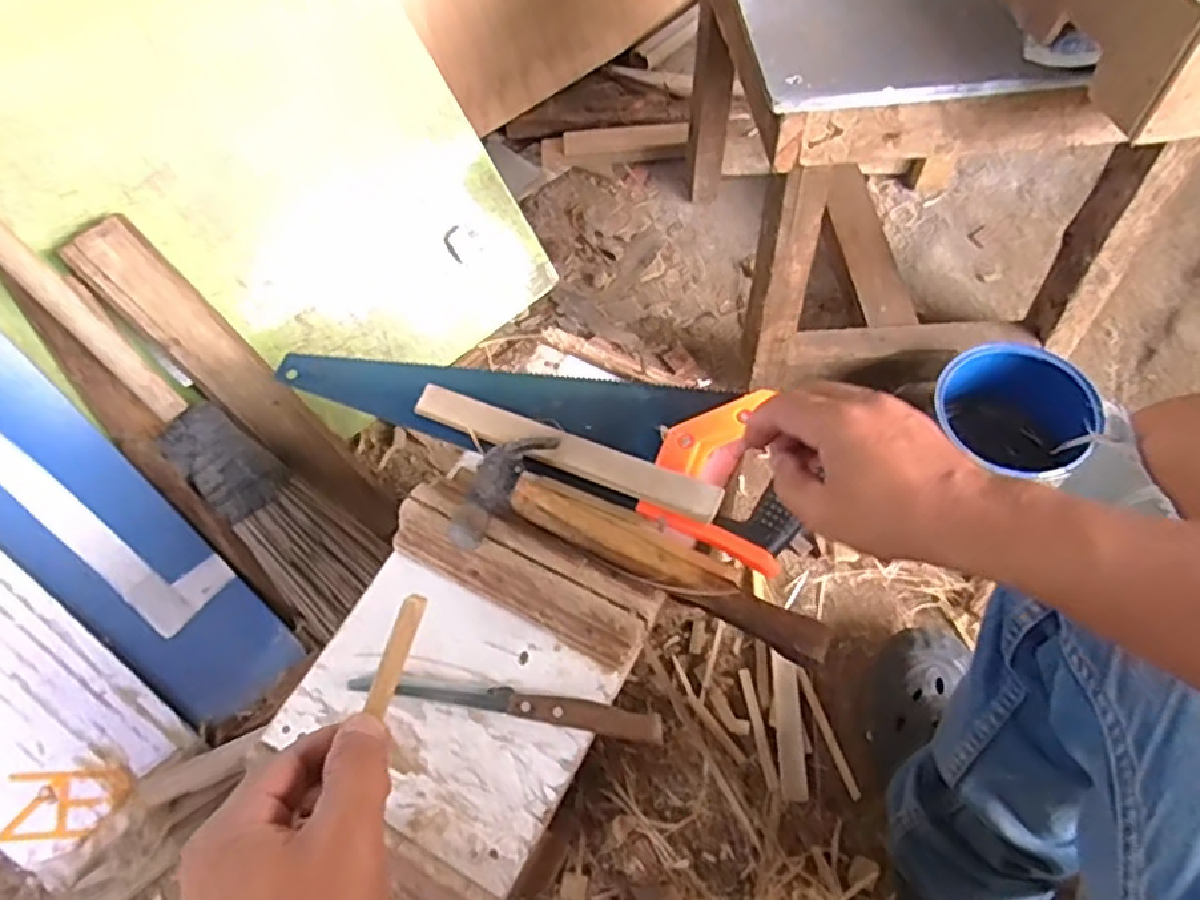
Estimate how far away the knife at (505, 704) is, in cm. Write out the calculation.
Opposite edges: (354, 678), (662, 734)
True span across the line of sight ≈ 19.1 cm
Span in the image = √((662 − 354)² + (734 − 678)²) = 313 px
Focal length ≈ 770 px
Distance from the camera = focal length × true span / span in the image = 770 × 19.1 / 313 = 47.0 cm
